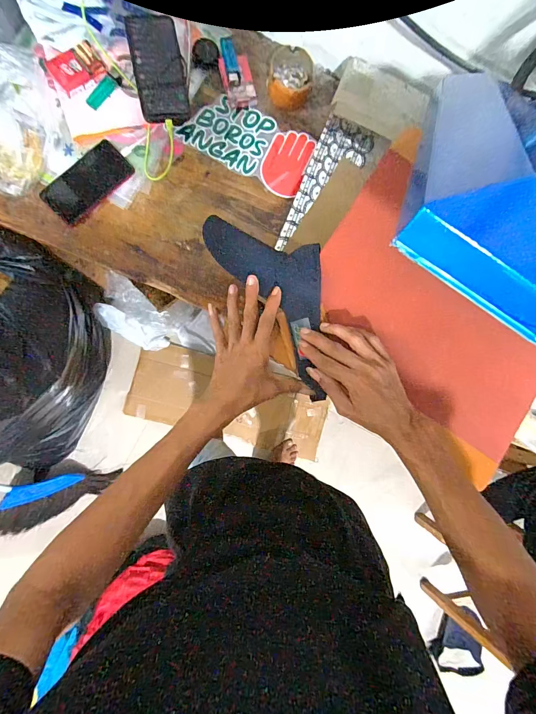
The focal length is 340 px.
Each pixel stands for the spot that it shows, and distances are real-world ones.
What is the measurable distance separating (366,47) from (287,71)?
0.499 ft

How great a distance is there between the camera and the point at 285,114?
25.98 inches

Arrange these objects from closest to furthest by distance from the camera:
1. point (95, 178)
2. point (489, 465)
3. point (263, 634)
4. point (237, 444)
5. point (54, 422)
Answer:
point (263, 634) < point (489, 465) < point (95, 178) < point (54, 422) < point (237, 444)

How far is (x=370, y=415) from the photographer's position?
0.389 metres

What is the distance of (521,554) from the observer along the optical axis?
320 millimetres

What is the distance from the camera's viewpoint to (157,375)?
1260 millimetres

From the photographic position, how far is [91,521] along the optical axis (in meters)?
0.321

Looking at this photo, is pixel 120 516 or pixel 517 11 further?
pixel 517 11

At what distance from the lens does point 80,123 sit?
59.7cm

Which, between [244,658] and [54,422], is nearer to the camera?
[244,658]

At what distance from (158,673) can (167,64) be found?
836 millimetres

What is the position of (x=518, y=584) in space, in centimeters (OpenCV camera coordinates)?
(22.8, 20.7, 30.5)

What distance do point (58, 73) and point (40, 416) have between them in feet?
2.402

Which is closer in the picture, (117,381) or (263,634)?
(263,634)

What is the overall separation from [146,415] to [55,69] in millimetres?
988

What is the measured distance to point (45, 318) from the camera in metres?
0.693

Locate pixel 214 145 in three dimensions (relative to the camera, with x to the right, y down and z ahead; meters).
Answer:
(-0.102, -0.401, 0.638)

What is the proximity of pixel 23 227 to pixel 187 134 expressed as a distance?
340 millimetres

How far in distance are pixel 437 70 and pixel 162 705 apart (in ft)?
3.143

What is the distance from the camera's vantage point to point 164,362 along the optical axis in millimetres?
1258

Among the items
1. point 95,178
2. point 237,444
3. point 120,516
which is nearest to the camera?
point 120,516

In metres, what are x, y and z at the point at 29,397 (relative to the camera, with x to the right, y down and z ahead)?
(-0.502, 0.085, 0.709)

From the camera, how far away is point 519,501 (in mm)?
985
